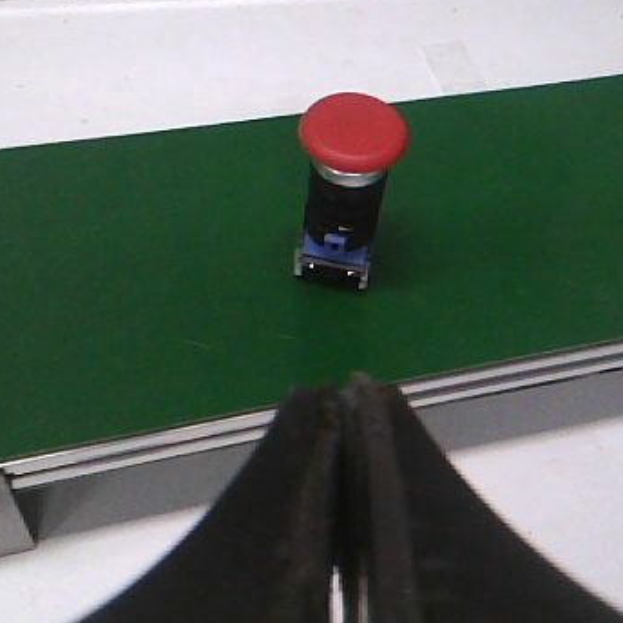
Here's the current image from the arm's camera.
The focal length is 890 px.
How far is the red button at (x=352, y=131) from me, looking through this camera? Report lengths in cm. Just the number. 29.9
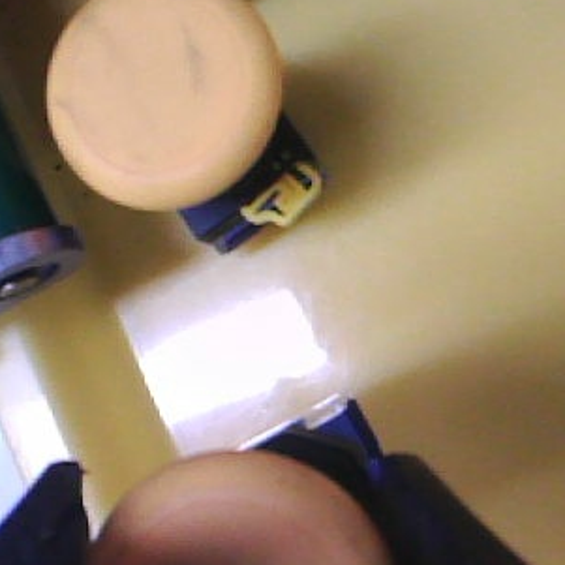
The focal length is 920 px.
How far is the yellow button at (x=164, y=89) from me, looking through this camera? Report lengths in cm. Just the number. 14.4
